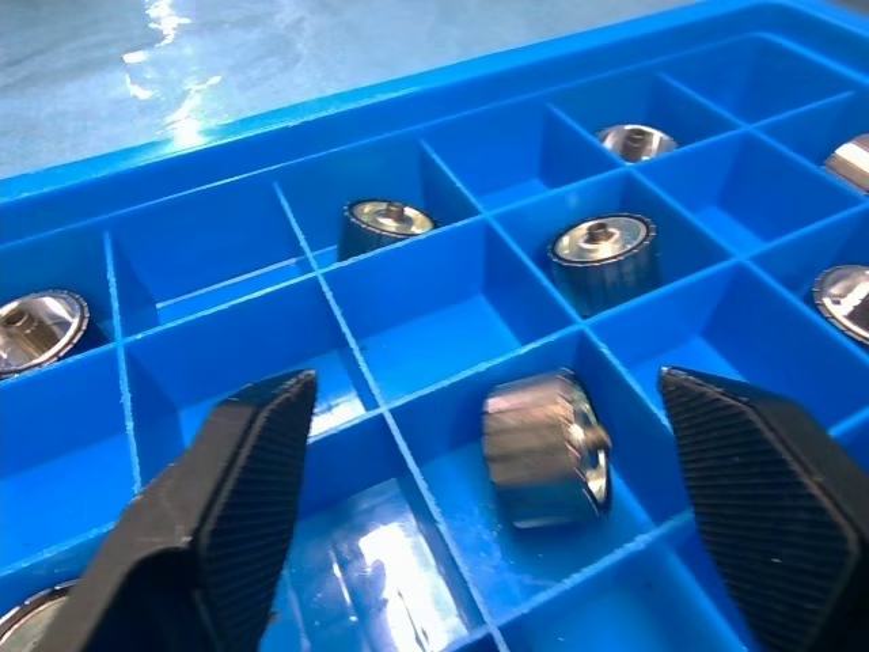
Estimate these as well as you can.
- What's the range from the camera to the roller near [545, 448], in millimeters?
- approximately 124 millimeters
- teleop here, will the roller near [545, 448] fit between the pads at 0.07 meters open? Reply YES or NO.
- YES
